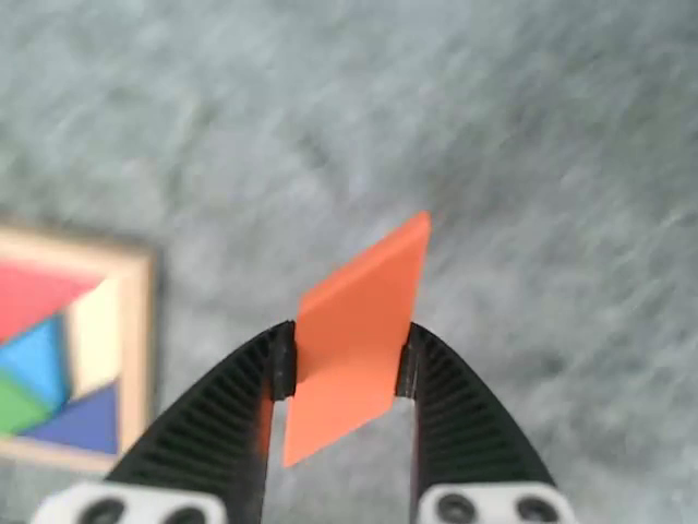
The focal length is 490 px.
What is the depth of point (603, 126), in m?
0.144
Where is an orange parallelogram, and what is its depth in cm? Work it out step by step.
Position in the image: (352, 324)
Endpoints: (295, 325), (401, 348)
Apparent size = sqrt((401 - 295)**2 + (348 - 325)**2) = 108 px
Actual size ~ 2.6 cm
Distance from the camera = focal length * actual size / apparent size = 490 * 2.6 / 108 = 11.8 cm
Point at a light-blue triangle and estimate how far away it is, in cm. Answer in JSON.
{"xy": [33, 357], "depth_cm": 18.9}
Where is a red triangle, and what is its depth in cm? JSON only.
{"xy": [35, 292], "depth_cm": 17.4}
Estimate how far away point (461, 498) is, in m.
0.073
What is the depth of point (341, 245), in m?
0.167
